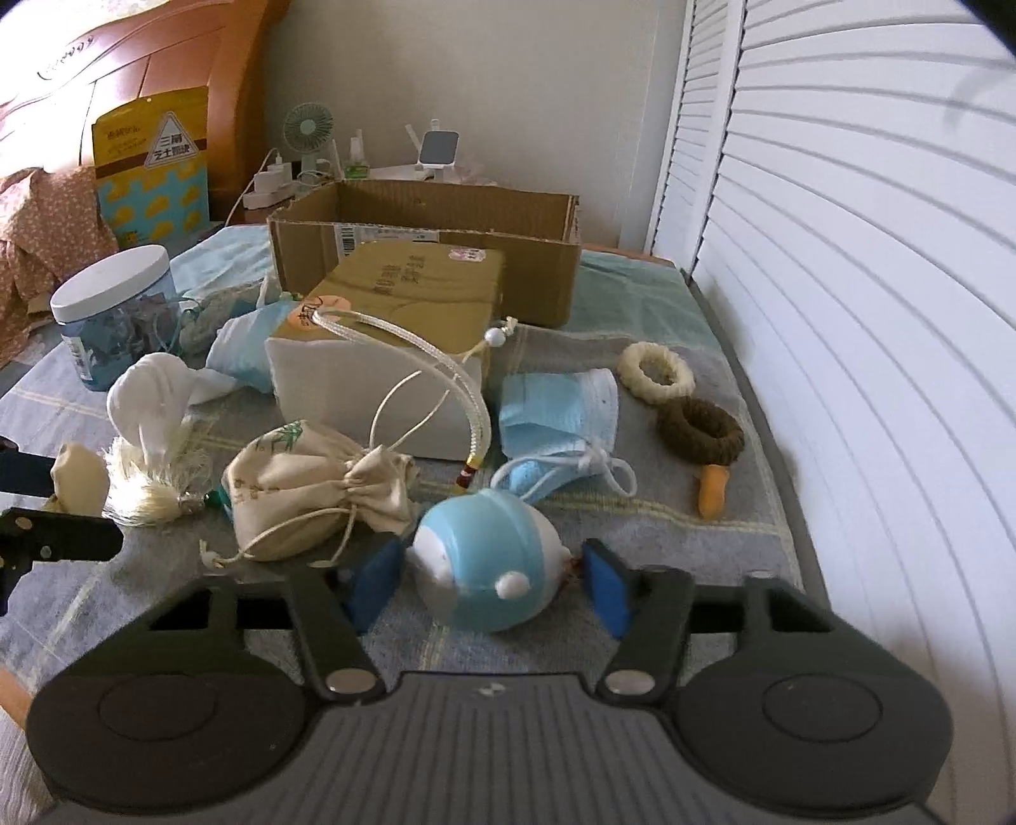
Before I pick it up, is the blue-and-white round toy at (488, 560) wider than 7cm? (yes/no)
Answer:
No.
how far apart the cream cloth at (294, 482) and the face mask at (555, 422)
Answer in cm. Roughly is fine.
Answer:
10cm.
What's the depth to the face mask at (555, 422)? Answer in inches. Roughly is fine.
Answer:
7in.
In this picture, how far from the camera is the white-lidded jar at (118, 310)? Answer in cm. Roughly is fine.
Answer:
23cm.
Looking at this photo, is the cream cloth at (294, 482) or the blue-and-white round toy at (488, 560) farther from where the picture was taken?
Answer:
The cream cloth.
